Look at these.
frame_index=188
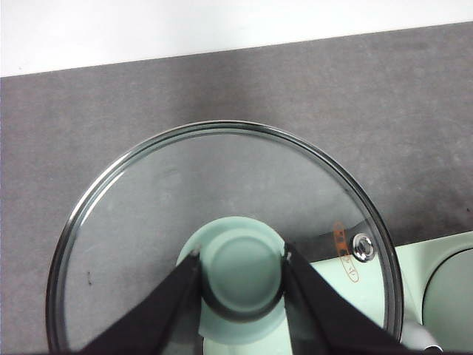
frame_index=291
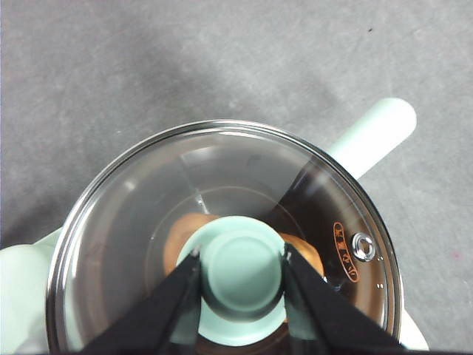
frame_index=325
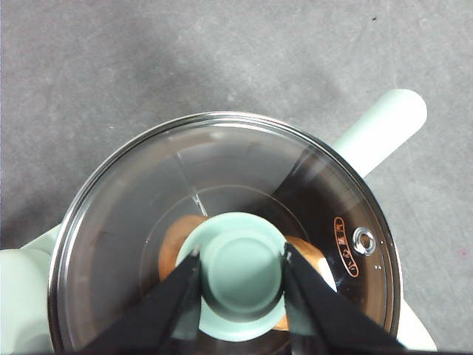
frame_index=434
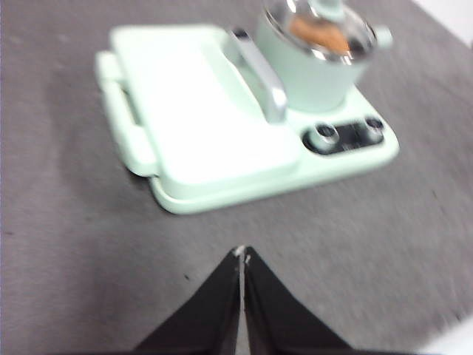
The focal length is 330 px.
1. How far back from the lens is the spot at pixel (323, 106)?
~46.2 centimetres
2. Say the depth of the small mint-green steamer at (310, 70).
~41.4 centimetres
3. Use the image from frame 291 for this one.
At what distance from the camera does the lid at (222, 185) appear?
~19.1 centimetres
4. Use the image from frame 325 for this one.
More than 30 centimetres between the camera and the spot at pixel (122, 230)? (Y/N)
N
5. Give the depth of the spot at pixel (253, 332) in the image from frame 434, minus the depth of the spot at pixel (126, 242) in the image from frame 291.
-6.7 centimetres
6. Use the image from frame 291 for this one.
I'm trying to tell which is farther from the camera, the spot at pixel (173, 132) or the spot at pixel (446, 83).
the spot at pixel (446, 83)
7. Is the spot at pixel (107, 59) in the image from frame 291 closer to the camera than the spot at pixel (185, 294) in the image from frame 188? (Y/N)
N
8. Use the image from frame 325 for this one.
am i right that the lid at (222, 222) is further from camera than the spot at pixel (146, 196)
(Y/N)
N
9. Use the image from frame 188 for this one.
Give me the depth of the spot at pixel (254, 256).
~11.2 centimetres
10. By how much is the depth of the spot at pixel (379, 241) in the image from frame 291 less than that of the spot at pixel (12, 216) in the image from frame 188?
21.6 centimetres
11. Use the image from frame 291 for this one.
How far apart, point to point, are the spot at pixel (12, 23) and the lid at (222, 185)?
~33.5 centimetres
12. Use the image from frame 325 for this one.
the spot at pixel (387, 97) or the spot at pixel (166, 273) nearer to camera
the spot at pixel (166, 273)
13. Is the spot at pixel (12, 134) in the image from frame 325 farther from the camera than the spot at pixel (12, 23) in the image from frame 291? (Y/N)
N
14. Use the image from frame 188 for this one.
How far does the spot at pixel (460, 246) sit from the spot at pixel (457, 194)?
~11.3 centimetres
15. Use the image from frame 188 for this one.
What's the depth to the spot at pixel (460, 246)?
~34.2 centimetres
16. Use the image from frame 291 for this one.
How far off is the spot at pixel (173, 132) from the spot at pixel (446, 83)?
~34.4 centimetres
